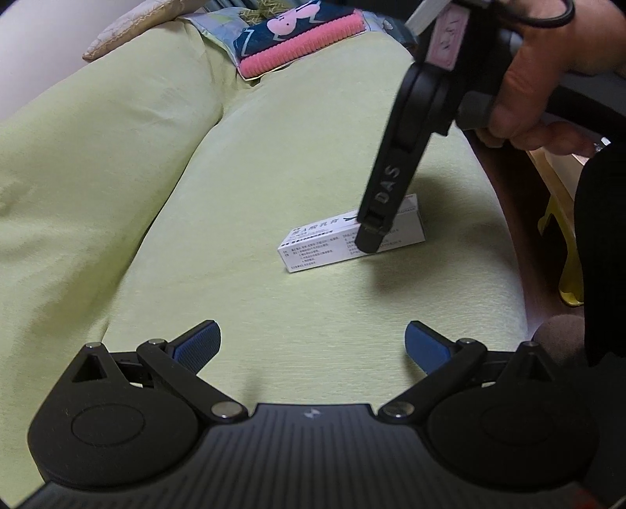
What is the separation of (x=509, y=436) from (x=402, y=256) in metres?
0.184

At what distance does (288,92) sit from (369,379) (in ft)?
2.138

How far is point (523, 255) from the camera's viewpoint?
543 millimetres

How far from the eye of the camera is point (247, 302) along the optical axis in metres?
0.274

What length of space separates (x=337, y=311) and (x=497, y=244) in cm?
13.3

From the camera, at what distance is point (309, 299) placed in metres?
0.239

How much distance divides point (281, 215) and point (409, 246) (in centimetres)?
16.0

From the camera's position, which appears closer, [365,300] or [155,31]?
[365,300]

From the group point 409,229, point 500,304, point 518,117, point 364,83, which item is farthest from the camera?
point 364,83

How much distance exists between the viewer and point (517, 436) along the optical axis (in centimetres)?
4.0

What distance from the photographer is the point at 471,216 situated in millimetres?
210

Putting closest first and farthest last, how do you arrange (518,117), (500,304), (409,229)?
1. (518,117)
2. (500,304)
3. (409,229)

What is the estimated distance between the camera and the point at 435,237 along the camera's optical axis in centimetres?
21.4

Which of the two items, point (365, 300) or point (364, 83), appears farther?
point (364, 83)

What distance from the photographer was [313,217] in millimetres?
298

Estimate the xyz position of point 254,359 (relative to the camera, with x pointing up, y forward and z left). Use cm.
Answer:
(-8.5, 22.6, 4.8)

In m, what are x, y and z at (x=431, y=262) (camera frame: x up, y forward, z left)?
(-0.005, 0.203, -0.087)

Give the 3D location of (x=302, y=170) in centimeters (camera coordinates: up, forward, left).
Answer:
(10.9, 36.4, 1.3)

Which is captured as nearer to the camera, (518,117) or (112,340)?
(518,117)

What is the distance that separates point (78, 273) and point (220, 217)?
287mm

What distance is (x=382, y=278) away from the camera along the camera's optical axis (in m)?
0.216

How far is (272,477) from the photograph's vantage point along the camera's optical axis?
0.127 ft

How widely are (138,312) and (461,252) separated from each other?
1.422 ft
